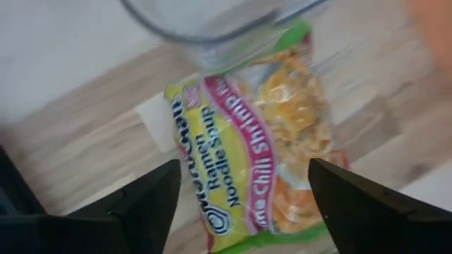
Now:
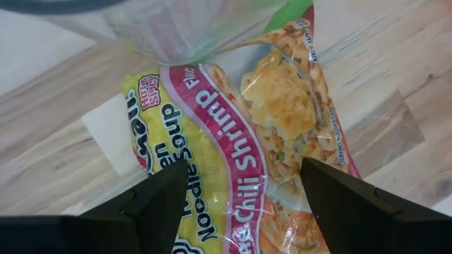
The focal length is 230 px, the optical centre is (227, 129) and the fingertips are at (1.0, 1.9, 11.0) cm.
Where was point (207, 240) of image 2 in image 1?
[233, 206]
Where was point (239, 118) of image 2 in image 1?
[256, 116]
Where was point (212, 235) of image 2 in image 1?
[238, 202]
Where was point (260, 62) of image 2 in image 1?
[272, 76]
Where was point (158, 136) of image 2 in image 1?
[198, 129]
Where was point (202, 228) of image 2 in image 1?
[230, 197]
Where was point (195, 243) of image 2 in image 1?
[224, 208]
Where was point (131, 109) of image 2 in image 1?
[175, 109]
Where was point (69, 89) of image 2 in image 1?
[127, 85]
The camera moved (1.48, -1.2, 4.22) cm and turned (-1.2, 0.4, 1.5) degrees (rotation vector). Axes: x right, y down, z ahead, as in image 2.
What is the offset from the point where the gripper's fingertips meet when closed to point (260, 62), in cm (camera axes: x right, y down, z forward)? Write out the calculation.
Match in image 1: (272, 76)
Lens distortion: small
Corrected for the turn = (272, 76) rotated by (1.2, -0.4, -1.5) degrees = (269, 70)
Shift in x = 269 - 260 = 9 px, too small to triangulate
Depth by eye ≈ 10.7 cm
Right of the camera = (x - centre x) × depth / focal length = (260 - 227) × 10.7 / 230 = 1.5 cm
Down from the camera = (y - centre y) × depth / focal length = (62 - 129) × 10.7 / 230 = -3.1 cm
From the fingertips = (right, down, depth) - fingertips = (1.5, -3.1, 10.7) - (1.0, 1.9, 11.0) = (0.5, -5.0, -0.3) cm
Between the fingers? no
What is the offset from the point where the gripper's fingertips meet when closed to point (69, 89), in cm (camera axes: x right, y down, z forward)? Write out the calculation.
Match in image 1: (127, 85)
Lens distortion: small
Corrected for the turn = (127, 85) rotated by (1.2, -0.4, -1.5) degrees = (123, 83)
Shift in x = 123 - 69 = 54 px
Pixels from centre = 123 - 227 = -104 px
Depth = (focal length × move right - pixels from centre × move ahead) / shift = (230 × 1.48 - (-104) × 4.22) / 54 = (340.4 - (-438.88)) / 54 = 779.28 / 54 = 14.4 cm
Right of the camera = (x - centre x) × depth / focal length = (69 - 227) × 14.4 / 230 = -9.9 cm
Down from the camera = (y - centre y) × depth / focal length = (89 - 129) × 14.4 / 230 = -2.5 cm
From the fingertips = (right, down, depth) - fingertips = (-9.9, -2.5, 14.4) - (1.0, 1.9, 11.0) = (-10.9, -4.4, 3.4) cm
Between the fingers? no
